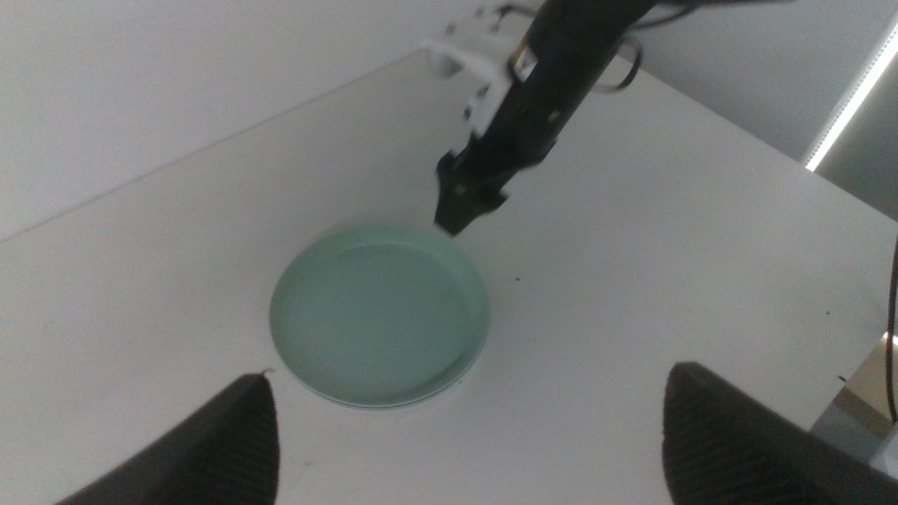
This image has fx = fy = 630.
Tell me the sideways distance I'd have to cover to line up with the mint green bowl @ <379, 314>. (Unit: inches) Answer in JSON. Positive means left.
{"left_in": 2.5}
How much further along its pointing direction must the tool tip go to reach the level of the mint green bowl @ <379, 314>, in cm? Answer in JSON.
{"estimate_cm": 39.8}
